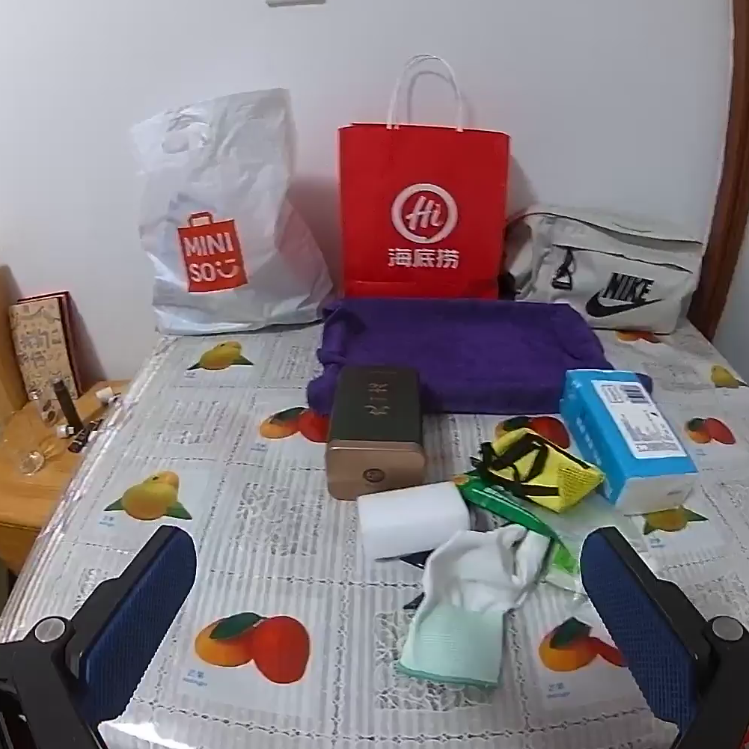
Would the blue tissue pack appear on the right or left if this photo were shown unmirrored? Format: JSON
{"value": "right"}
Is the arm less likely to bump nearby things while moving the white Miniso bag at 225,232 than while moving the white sponge block at 416,512? Format: JSON
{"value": "no"}
Suppose the image is mirrored top-to-bottom; is the grey Nike pouch then positioned higher in it than the green packet at 502,501? Format: JSON
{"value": "no"}
